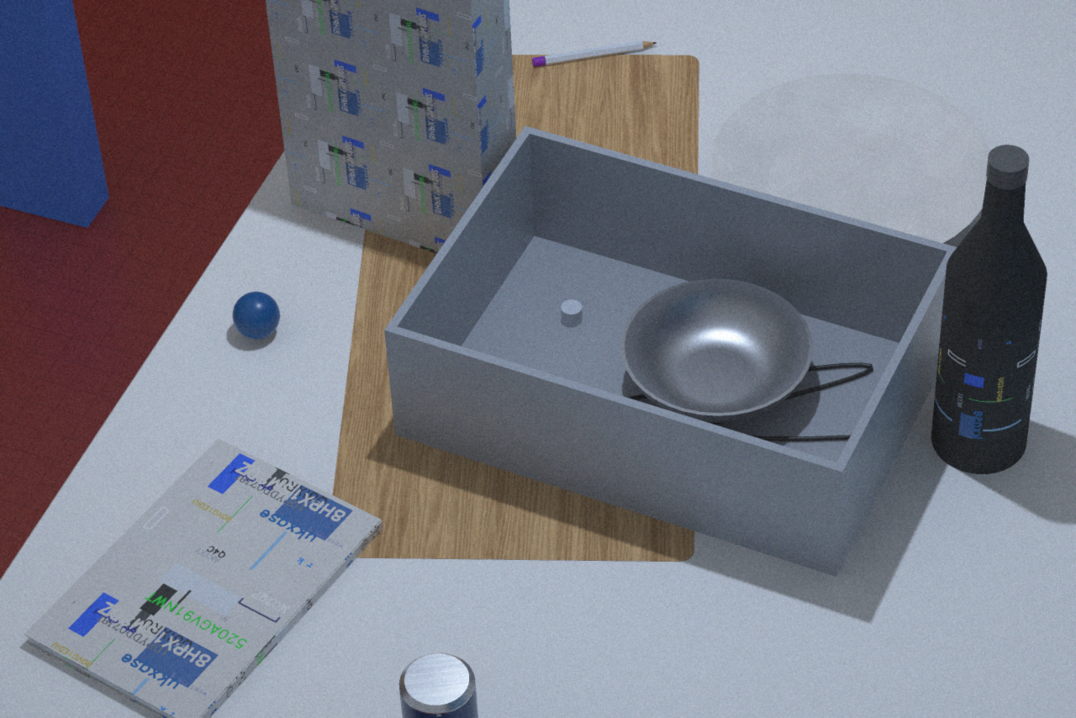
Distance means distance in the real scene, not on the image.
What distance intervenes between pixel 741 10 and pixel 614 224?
35.8 centimetres

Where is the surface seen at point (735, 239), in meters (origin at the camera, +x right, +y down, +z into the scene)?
(0.162, -0.099, 2.455)

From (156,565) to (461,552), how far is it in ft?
0.773

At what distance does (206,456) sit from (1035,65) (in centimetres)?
85.5

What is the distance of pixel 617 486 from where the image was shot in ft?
7.635

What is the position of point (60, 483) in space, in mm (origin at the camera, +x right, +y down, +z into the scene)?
(-577, 150, 3603)

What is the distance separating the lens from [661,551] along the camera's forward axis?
231.1cm

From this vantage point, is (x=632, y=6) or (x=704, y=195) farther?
(x=632, y=6)

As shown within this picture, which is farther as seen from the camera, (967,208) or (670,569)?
(967,208)

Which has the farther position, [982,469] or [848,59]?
[848,59]

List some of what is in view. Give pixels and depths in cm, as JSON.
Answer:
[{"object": "bowl", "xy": [716, 349], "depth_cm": 244.6}, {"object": "ball", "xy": [255, 315], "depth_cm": 246.0}]

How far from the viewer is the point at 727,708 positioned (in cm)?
220.3

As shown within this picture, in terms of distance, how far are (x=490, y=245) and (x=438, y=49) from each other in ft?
0.593

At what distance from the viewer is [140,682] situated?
2225 millimetres

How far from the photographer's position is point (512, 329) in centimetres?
248.1

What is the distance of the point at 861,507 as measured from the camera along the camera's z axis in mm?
2298

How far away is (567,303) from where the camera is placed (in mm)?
2480

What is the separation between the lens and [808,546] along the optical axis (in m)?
2.277
